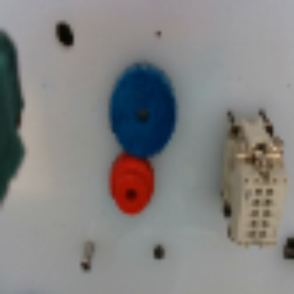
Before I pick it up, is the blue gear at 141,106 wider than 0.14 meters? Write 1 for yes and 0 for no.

0

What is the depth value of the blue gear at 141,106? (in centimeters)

Around 26.5 centimeters.

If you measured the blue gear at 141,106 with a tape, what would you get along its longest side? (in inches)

Around 3.7 inches.

